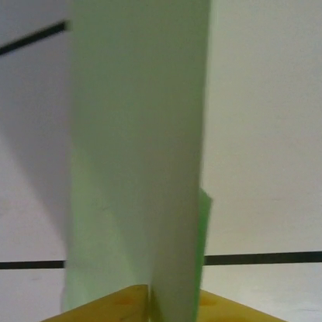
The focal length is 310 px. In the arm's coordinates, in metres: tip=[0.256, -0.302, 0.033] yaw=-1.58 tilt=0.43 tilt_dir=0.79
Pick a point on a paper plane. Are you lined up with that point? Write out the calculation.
Paper plane: at (139, 140)
Spot straight below the gripper: (184, 263)
Gap right in the picture ≈ -0.018 m
Gap up in the picture ≈ 0.048 m
Picture right, in the arm's axes = (cos(yaw), sin(yaw)) = (cos(-1.58), sin(-1.58)) = (-0.009, -1.000)
Picture up, in the arm's axes = (-sin(yaw), cos(yaw)) = (1.000, -0.009)
Move = gap right · picture right + gap up · picture up = -0.018 · (-0.009, -1.000) + 0.048 · (1.000, -0.009) = (0.048, 0.018) m
New position = tip + move = (0.256, -0.302) + (0.048, 0.018) = (0.304, -0.284) m
Length of the move = √(0.048² + 0.018²) = 0.051 m
Lined up (within 0.02 m)? 0.051 ≥ 0.02, so no
